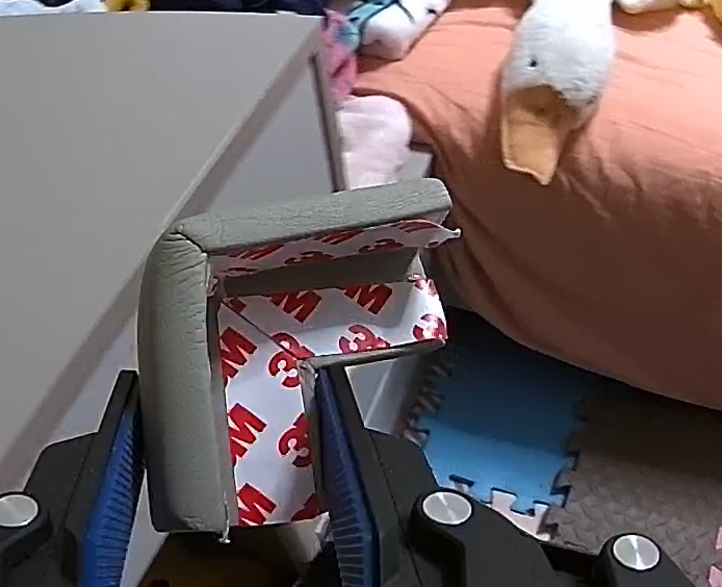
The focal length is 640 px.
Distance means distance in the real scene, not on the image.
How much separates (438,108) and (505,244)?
0.198m

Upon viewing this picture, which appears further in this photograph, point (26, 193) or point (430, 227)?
point (26, 193)

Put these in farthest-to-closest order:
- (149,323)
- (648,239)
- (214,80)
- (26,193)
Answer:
(648,239) > (214,80) > (26,193) > (149,323)

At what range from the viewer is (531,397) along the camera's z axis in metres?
1.029

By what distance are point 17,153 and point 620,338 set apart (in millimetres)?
818

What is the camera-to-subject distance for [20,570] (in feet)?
0.218

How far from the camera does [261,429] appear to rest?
0.119 metres

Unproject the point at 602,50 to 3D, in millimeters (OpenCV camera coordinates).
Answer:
(306, -281, 699)

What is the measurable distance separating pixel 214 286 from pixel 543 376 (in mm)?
996

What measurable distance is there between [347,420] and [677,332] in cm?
86.2

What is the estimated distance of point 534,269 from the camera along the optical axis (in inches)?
33.37

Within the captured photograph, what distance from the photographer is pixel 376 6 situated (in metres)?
0.796

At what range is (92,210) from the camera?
29.1 centimetres

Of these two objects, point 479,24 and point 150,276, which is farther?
point 479,24

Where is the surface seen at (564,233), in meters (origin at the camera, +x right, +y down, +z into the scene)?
(0.262, -0.071, 0.786)

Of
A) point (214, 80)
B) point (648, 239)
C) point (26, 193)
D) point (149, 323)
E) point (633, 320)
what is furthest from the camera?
point (633, 320)

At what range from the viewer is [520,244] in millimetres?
825

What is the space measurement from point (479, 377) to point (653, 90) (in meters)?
0.537

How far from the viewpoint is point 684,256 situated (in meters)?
0.743

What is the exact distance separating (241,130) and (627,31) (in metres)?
0.761

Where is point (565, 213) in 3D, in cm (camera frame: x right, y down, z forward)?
(25.8, -9.3, 76.6)

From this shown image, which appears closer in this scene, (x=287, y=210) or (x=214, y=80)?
(x=287, y=210)

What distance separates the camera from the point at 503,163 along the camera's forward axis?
0.754 metres
